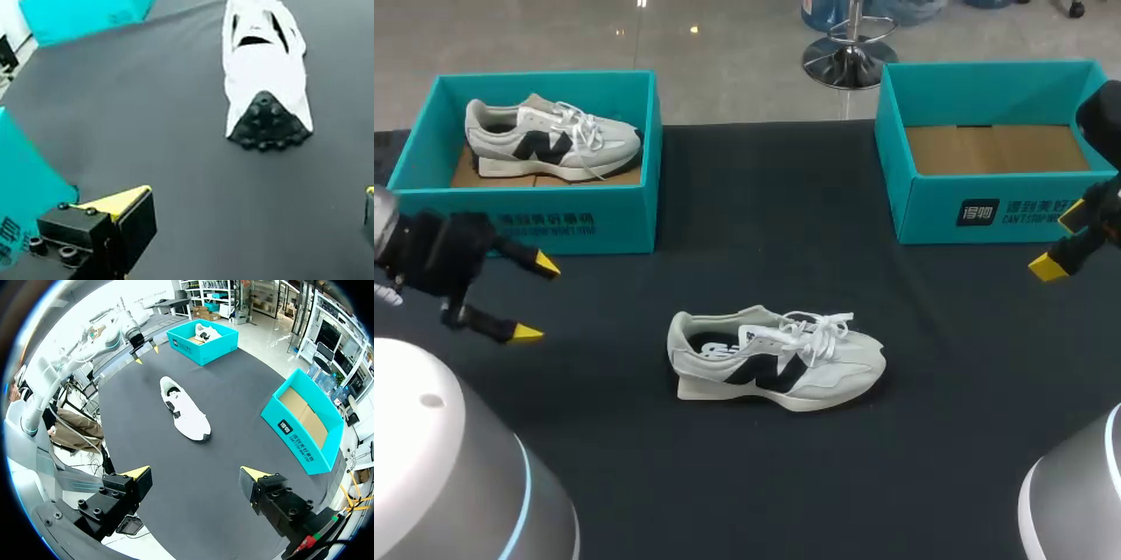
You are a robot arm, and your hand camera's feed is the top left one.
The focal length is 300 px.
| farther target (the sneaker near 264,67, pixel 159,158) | pixel 159,158 |
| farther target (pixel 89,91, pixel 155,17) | pixel 155,17 |
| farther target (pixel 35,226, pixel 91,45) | pixel 91,45 |
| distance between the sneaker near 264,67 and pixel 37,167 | 0.247 meters |
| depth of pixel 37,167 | 0.276 meters |
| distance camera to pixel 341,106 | 0.303 meters |
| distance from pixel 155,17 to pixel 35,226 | 0.482 meters |
